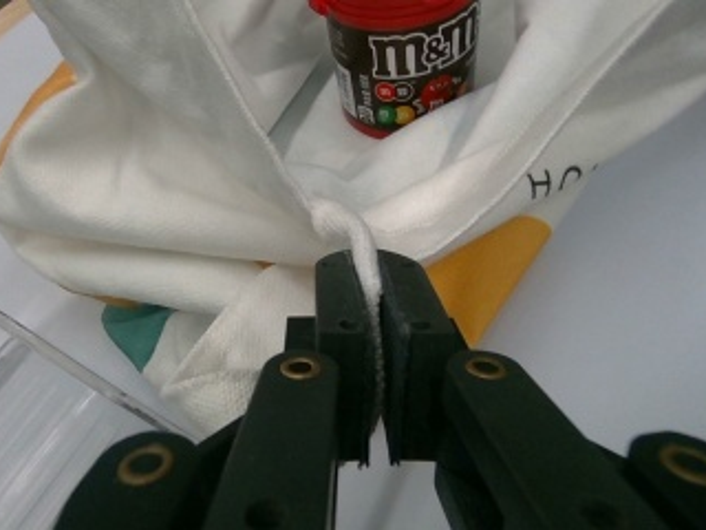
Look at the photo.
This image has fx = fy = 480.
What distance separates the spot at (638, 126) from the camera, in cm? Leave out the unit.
16.6
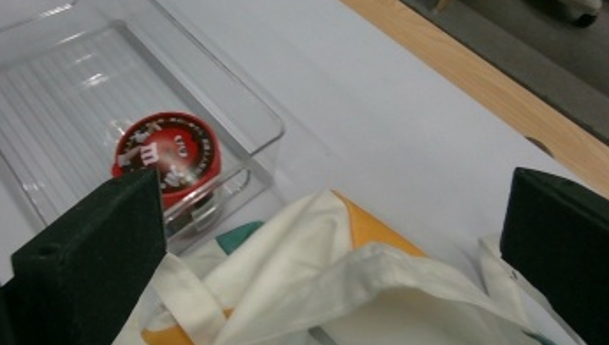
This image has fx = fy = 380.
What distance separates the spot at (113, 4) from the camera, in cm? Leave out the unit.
40.8
